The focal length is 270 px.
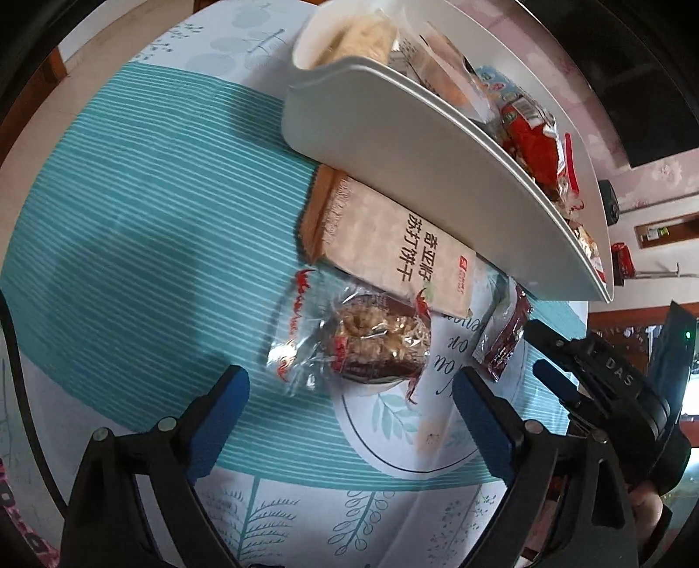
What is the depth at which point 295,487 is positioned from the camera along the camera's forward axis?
122 millimetres

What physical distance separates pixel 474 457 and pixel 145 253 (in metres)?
0.263

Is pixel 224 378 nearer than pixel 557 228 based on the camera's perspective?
Yes

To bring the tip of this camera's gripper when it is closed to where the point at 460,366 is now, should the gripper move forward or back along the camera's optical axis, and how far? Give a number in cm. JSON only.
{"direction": "forward", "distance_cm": 4.1}

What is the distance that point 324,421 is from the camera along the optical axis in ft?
0.439

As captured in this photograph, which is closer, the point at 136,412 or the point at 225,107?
the point at 136,412

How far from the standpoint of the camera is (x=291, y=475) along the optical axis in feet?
0.403

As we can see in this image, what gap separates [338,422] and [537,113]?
27.3 cm

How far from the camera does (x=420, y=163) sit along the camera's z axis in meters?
0.127

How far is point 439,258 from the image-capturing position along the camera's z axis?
0.549ft

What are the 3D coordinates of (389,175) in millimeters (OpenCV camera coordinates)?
(25, -71, 146)

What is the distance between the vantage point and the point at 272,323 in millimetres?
129

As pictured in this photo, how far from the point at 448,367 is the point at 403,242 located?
8.8 cm

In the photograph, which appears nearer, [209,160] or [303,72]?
[303,72]

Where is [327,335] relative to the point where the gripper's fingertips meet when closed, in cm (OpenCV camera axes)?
(-1.0, -1.5, 0.2)

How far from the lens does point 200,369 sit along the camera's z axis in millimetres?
113

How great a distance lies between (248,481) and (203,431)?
0.246ft

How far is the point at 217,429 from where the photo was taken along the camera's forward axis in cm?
7.4

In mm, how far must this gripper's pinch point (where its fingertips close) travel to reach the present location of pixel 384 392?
35

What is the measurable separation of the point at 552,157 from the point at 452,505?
0.970ft

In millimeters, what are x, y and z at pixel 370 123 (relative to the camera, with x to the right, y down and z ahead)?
(11, -83, 110)

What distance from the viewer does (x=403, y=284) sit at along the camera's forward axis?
155mm

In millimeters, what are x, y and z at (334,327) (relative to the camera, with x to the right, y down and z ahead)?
(-6, 15, 129)

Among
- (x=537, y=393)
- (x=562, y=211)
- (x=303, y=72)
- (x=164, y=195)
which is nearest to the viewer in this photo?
(x=303, y=72)

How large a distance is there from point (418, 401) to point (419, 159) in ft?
0.466

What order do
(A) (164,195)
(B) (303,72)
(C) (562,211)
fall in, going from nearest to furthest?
(B) (303,72) → (A) (164,195) → (C) (562,211)

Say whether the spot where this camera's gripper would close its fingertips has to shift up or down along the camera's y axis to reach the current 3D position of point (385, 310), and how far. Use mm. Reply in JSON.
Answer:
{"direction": "up", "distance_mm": 28}
